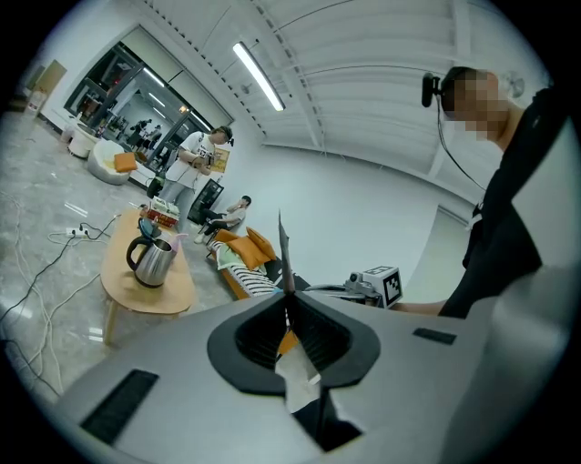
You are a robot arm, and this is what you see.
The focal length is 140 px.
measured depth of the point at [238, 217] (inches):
106.1
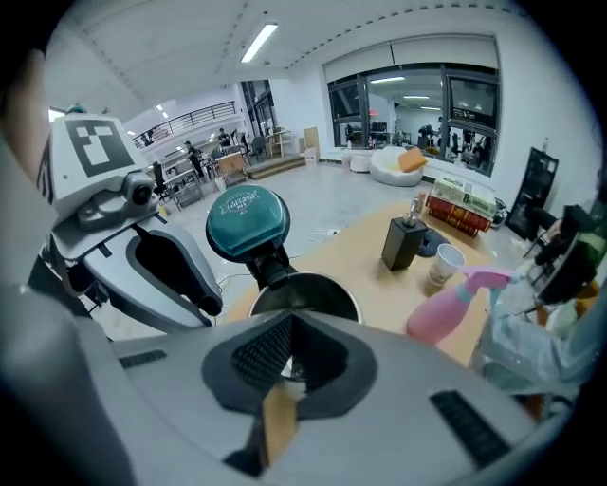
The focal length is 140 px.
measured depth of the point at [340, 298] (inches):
5.0
